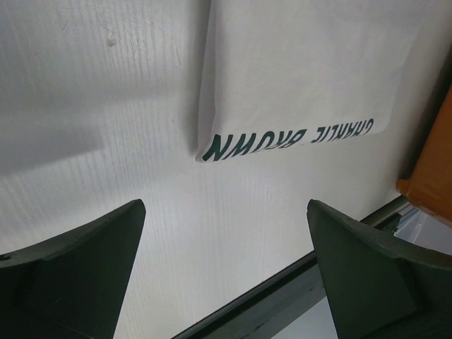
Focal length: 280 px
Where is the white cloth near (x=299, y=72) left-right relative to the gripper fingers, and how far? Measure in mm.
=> 55 mm right.
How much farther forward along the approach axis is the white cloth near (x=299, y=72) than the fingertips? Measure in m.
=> That'd be 0.104 m.
